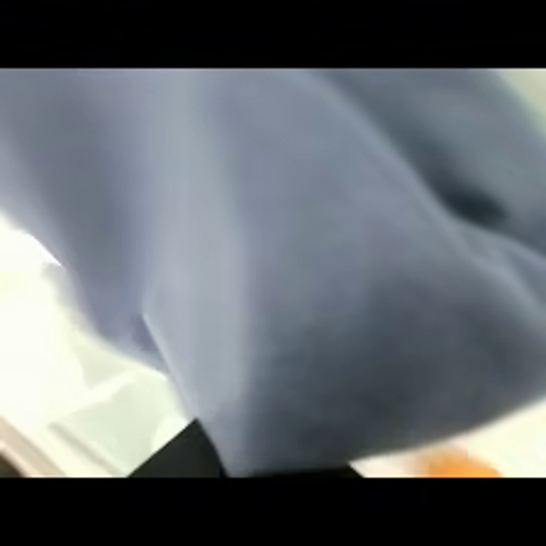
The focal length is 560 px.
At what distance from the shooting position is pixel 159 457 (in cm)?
14.0
